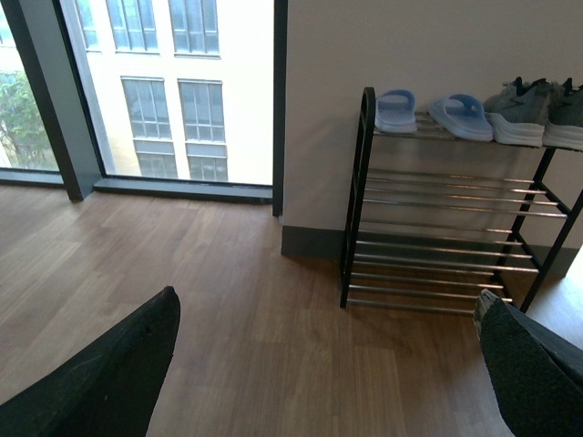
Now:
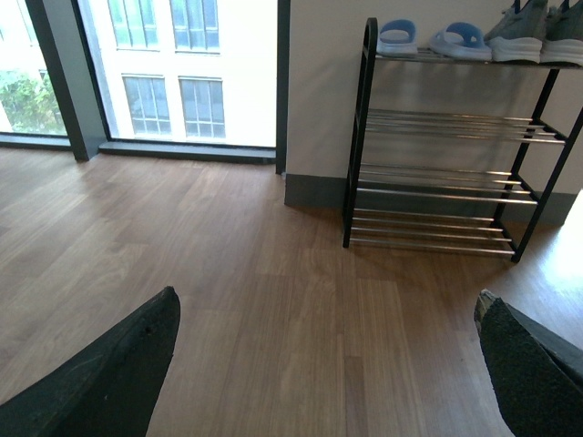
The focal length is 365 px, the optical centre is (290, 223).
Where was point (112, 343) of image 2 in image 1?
on the gripper
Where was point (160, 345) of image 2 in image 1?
on the gripper
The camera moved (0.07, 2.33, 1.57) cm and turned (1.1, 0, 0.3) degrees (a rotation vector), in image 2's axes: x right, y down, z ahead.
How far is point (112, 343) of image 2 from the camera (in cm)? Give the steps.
In image 1: it moves with the camera, so can't triangulate
Estimated depth ≈ 7.4 cm
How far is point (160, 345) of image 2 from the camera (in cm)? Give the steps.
In image 1: it moves with the camera, so can't triangulate
Estimated depth ≈ 8.7 cm
